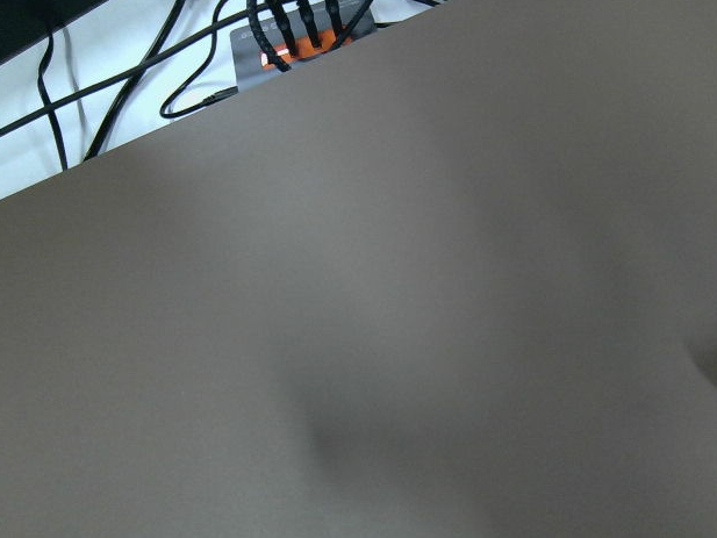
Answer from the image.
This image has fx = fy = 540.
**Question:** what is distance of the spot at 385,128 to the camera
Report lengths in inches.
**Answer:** 10.8 inches

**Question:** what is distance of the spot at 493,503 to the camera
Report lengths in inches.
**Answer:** 8.4 inches

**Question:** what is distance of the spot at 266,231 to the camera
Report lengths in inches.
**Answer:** 10.5 inches

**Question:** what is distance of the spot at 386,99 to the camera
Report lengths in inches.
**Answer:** 10.9 inches

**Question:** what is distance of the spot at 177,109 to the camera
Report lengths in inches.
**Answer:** 14.9 inches

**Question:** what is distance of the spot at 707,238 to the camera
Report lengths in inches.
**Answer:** 9.2 inches

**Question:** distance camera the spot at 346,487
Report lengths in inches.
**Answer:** 8.8 inches

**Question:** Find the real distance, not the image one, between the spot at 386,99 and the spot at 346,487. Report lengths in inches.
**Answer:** 7.4 inches

